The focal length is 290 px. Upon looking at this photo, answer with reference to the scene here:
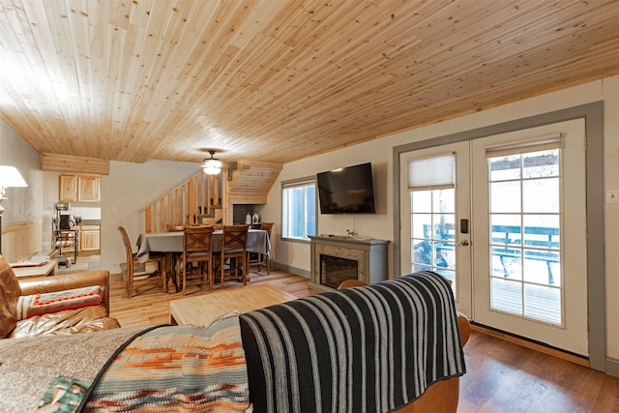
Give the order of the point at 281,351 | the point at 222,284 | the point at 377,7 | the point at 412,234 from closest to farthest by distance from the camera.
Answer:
the point at 281,351 → the point at 377,7 → the point at 412,234 → the point at 222,284

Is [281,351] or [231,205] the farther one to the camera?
[231,205]

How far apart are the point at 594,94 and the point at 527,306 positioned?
1808 millimetres

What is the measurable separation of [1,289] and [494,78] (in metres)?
3.60

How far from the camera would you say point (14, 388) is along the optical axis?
494 mm

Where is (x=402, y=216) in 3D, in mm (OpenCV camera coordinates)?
(1171, 121, 3602)

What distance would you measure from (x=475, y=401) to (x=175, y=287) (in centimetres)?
407

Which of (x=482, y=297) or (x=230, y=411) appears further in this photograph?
(x=482, y=297)

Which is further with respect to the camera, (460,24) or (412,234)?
(412,234)

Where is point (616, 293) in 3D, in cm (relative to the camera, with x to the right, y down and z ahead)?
(227, 64, 212)

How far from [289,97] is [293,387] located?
2.34m

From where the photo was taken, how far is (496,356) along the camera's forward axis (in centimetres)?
239

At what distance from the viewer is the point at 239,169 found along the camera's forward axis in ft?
18.2

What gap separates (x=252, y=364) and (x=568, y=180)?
9.32 ft

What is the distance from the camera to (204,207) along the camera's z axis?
20.4 ft

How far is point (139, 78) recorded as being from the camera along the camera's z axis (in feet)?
7.14

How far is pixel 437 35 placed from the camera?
1679 millimetres

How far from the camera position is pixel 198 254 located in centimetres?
433

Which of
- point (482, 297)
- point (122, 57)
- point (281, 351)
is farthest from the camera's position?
point (482, 297)

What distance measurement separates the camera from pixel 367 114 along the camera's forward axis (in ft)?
10.0

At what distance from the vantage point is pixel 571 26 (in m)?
1.61

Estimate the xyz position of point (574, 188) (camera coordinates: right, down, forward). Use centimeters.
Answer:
(212, -15, 229)

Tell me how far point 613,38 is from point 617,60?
0.39m
